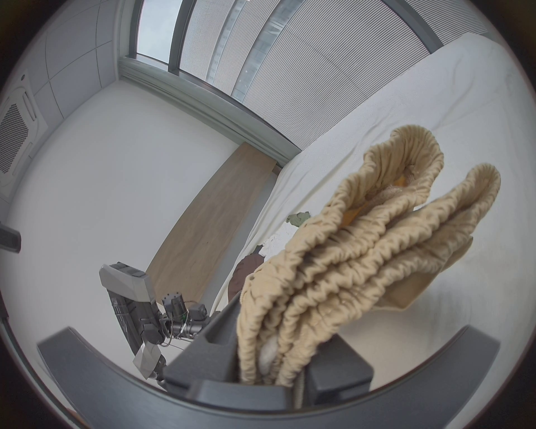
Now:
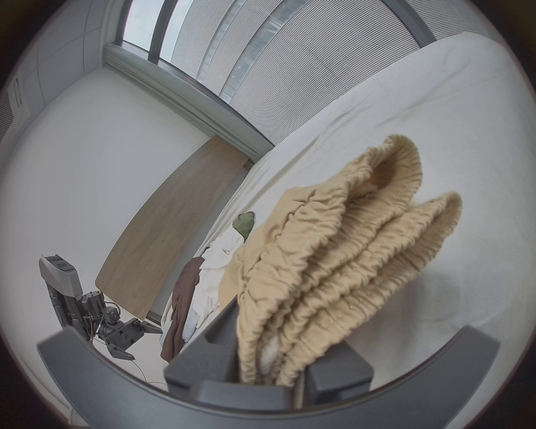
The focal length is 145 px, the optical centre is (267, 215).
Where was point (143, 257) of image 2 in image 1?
[189, 259]
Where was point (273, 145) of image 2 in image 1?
[300, 149]
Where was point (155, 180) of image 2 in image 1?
[193, 187]
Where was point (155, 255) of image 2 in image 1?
[200, 257]
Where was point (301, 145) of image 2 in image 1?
[337, 153]
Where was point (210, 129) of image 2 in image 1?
[238, 136]
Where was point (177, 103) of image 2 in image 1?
[204, 114]
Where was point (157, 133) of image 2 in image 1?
[188, 142]
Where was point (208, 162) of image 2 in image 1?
[241, 168]
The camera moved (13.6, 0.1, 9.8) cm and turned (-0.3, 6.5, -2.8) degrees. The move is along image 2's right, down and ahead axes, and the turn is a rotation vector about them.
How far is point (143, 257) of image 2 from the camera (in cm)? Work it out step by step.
Match in image 1: (189, 259)
Lens distortion: too large to triangulate
Depth ≈ 69.7 cm
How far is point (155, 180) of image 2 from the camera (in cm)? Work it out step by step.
Match in image 1: (193, 187)
Lens distortion: too large to triangulate
Depth ≈ 88.8 cm
